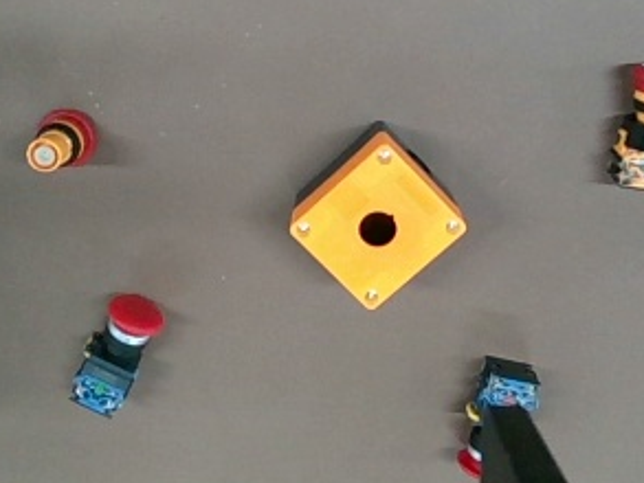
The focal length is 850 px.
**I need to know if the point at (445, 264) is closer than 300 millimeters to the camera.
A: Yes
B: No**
B

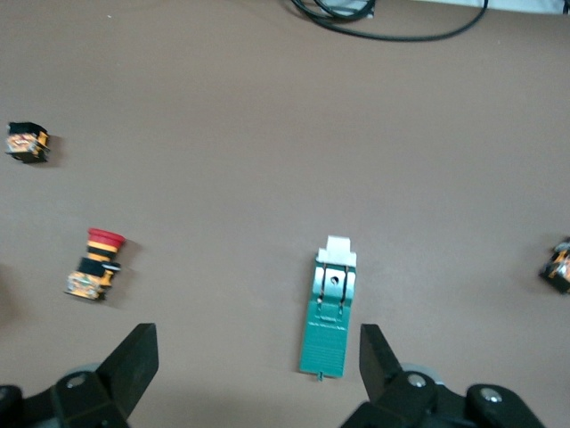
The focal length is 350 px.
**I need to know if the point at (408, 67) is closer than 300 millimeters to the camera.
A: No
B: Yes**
A

